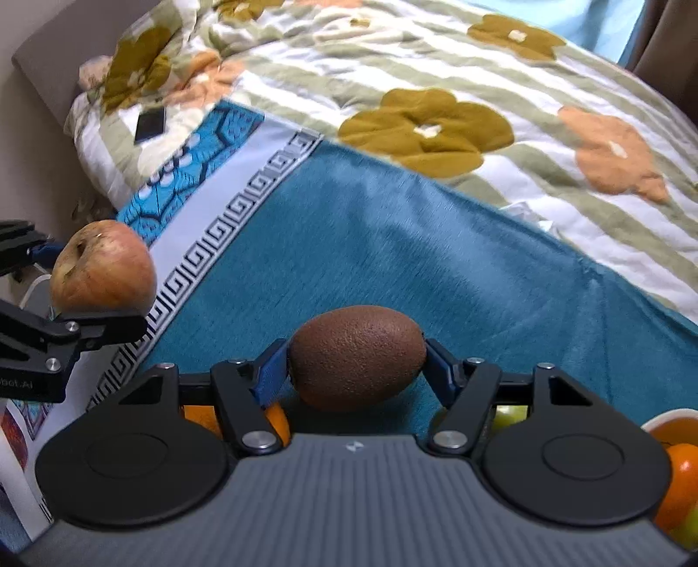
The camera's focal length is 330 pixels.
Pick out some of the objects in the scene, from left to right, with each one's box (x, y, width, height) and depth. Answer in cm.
- floral striped blanket: [67, 0, 631, 322], 52.5 cm
- black smartphone: [134, 106, 31, 38], 63.5 cm

